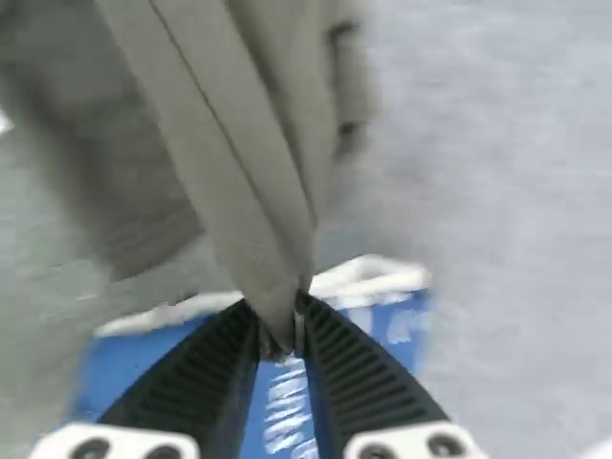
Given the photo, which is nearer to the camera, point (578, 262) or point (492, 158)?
point (492, 158)

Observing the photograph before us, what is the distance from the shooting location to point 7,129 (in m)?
0.168

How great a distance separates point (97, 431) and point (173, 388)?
0.018 metres

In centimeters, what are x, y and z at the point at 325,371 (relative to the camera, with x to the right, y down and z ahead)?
(0.2, 3.3, 10.0)

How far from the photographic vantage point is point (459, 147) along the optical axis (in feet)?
0.814

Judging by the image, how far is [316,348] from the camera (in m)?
0.109

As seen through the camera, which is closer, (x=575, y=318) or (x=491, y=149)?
(x=491, y=149)

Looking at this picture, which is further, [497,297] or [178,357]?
[497,297]

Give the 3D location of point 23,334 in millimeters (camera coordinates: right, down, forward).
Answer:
(-134, 48, 198)

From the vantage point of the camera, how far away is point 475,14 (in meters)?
0.221

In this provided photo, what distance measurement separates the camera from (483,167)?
0.260m

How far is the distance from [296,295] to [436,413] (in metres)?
0.065

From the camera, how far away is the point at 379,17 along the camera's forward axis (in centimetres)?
20.5

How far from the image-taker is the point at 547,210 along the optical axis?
29.6cm

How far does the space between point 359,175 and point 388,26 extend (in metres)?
0.073

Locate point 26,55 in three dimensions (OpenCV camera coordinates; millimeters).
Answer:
(-109, -66, 162)

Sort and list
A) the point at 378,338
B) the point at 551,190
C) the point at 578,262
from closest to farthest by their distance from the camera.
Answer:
the point at 378,338 < the point at 551,190 < the point at 578,262

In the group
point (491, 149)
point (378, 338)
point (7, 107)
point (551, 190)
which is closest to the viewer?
point (7, 107)

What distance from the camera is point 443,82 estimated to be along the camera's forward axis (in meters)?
0.229

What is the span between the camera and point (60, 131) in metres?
0.175

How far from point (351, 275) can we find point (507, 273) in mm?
130

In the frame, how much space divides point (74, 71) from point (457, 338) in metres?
0.280
